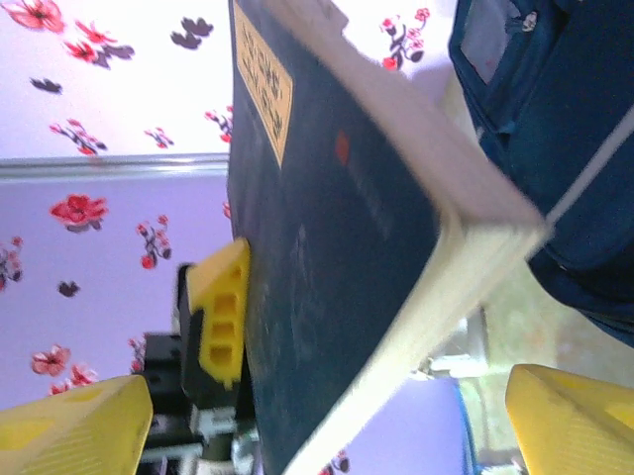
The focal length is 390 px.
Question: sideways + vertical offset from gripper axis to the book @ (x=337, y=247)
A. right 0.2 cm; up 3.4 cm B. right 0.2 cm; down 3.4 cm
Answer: A

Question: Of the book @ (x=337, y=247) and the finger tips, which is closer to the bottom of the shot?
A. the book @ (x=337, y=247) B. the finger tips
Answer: B

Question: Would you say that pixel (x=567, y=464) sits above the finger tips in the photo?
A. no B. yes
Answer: A

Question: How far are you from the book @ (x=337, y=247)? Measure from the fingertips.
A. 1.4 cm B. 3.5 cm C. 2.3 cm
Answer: B

